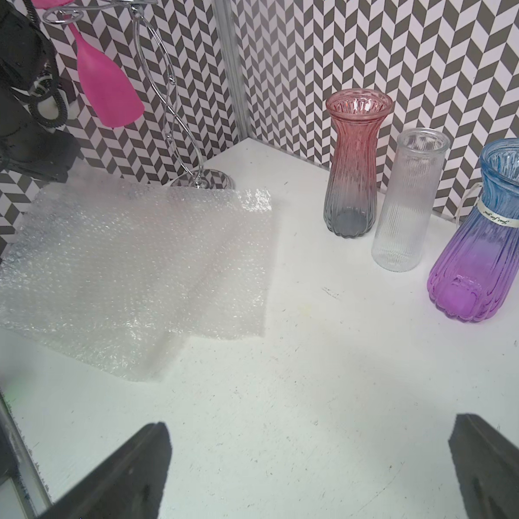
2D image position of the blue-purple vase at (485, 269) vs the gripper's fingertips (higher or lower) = higher
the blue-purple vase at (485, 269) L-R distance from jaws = 0.245 m right
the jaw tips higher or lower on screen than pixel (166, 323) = lower
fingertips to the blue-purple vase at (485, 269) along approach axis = 0.257 m
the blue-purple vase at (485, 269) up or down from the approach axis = down
